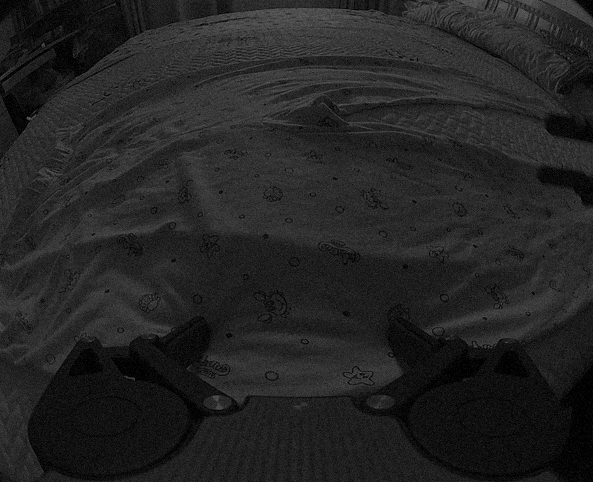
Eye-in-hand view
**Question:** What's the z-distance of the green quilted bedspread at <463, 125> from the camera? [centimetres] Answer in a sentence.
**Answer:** I'd estimate 26.8 cm.

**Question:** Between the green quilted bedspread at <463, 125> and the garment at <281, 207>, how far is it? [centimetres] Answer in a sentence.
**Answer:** The distance is about 26.5 cm.

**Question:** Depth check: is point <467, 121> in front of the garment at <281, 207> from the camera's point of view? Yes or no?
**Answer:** No

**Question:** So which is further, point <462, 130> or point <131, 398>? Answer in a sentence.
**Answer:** Point <462, 130> sits farther back.

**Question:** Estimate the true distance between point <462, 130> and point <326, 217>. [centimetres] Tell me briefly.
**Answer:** Around 23.2 cm, point to point.

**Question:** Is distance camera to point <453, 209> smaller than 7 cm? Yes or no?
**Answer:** No

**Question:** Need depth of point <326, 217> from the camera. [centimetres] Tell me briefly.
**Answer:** 16.9 cm or so.

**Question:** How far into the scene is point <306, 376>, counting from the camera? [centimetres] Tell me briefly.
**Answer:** 11.8 cm.

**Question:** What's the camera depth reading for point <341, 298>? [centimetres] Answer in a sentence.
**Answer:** Its depth is about 14.0 cm.

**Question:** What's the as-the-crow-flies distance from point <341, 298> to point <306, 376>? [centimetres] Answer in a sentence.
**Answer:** My estimate is 4.4 cm.

